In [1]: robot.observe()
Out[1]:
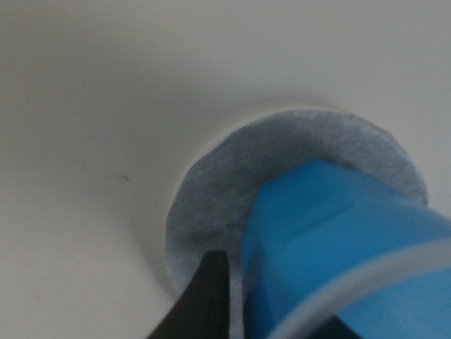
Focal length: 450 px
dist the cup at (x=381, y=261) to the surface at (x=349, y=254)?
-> 1.3 cm
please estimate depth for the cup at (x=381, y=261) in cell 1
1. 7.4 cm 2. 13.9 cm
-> 2
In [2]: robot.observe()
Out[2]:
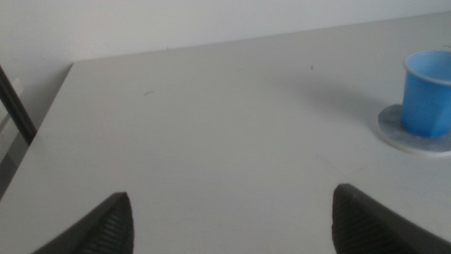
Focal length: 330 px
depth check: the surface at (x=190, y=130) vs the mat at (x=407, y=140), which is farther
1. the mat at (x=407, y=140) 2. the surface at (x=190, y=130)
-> 2
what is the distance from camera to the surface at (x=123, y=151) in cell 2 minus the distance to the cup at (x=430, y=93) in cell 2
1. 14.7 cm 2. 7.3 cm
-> 2
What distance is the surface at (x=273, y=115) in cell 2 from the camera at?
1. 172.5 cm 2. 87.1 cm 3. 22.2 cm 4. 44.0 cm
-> 4
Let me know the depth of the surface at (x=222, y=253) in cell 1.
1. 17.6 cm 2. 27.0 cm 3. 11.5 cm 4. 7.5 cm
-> 3
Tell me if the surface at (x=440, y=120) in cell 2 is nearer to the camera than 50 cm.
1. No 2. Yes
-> 2
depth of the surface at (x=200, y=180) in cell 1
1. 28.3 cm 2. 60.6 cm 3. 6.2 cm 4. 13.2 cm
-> 4
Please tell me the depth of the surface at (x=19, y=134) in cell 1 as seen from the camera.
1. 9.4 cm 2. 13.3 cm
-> 2
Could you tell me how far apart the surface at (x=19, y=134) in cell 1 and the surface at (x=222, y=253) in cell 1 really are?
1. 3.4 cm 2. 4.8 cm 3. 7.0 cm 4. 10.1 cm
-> 3
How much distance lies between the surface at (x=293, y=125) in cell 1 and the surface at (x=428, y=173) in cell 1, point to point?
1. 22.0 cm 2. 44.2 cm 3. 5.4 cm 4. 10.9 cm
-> 3
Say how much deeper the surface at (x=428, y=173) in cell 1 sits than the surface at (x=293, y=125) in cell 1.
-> 2.0 cm
